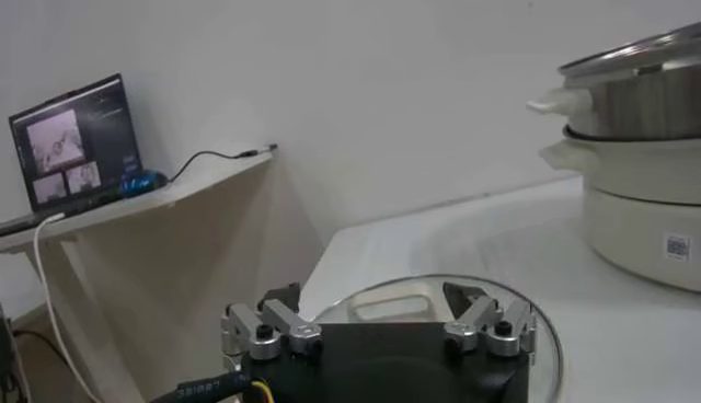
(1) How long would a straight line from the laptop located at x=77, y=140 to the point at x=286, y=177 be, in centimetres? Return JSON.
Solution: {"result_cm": 51.4}
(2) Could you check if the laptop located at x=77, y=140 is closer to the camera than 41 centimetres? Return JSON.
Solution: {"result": false}
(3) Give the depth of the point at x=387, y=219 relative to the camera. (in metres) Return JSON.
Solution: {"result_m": 0.774}
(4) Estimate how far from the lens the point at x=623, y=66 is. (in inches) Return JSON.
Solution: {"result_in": 11.7}
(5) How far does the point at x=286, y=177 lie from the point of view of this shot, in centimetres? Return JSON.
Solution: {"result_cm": 81.2}
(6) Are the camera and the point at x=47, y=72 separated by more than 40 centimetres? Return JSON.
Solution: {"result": true}
